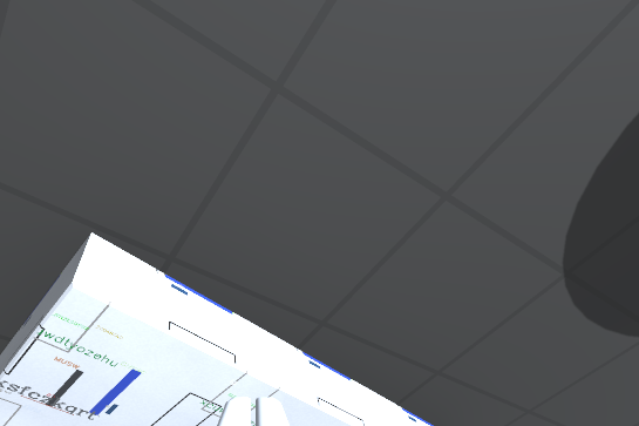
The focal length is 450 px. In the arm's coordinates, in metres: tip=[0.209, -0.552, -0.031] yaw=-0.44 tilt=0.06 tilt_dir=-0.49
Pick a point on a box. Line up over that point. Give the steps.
Box: pixel (169, 381)
Spot straight below the gripper: (243, 262)
Gap right in the picture ≈ -0.024 m
Gap up in the picture ≈ -0.028 m
Picture right, in the arm's axes = (cos(yaw), sin(yaw)) = (cos(-0.44), sin(-0.44)) = (0.905, -0.426)
Picture up, in the arm's axes = (-sin(yaw), cos(yaw)) = (0.426, 0.905)
Move = gap right * picture right + gap up * picture up = -0.024 * (0.905, -0.426) + (-0.028) * (0.426, 0.905) = (-0.034, -0.015) m
Target = tip + move = (0.209, -0.552) + (-0.034, -0.015) = (0.175, -0.567) m
Distance to move = sqrt((-0.034)^2 + (-0.015)^2) = 0.037 m
Lined up before moving (within 0.02 m)? 0.037 >= 0.02, so no
